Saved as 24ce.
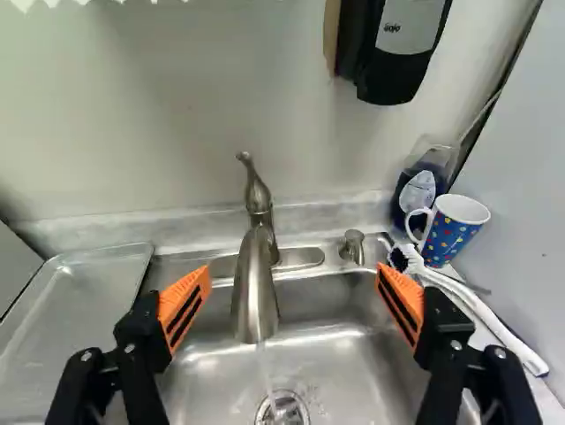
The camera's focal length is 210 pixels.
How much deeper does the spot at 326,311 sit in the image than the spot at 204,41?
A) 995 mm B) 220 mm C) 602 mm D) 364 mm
B
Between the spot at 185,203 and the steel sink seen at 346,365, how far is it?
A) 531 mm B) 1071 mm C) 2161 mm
A
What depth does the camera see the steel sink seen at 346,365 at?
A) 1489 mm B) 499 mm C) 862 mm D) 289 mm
B
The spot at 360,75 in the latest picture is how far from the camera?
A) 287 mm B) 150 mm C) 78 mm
A
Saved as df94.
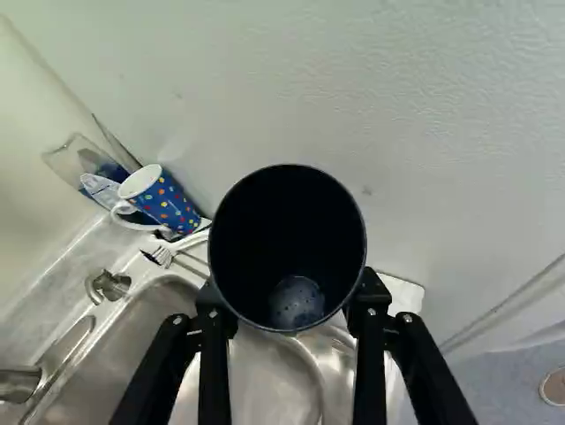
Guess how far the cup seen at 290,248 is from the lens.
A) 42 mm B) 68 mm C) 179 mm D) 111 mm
C
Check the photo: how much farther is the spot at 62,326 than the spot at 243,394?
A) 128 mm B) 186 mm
A
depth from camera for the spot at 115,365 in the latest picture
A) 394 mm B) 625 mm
A
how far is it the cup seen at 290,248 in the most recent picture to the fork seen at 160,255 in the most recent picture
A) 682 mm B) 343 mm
B
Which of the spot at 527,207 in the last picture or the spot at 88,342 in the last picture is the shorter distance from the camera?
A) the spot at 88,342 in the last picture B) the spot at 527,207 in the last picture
B
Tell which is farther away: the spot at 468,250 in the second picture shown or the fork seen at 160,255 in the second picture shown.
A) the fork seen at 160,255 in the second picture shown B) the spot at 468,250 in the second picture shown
A
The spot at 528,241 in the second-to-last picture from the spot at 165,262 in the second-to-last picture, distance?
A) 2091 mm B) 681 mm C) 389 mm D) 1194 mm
B
